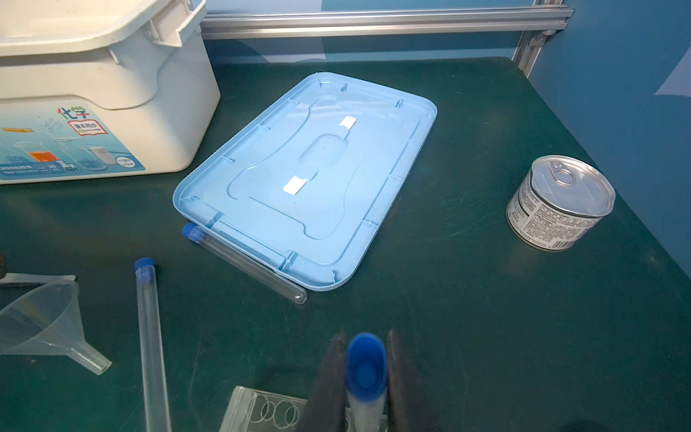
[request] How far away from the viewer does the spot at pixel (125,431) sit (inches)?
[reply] 8.7 inches.
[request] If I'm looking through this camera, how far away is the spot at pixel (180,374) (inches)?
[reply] 9.4 inches.
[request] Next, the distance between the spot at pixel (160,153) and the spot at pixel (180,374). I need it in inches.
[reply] 9.4 inches.
